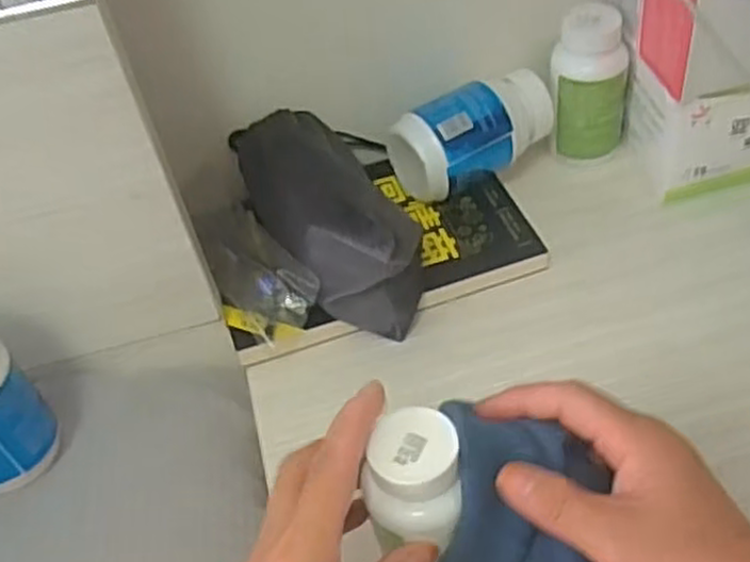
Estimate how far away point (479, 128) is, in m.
0.507
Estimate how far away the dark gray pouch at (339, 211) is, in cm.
51.0
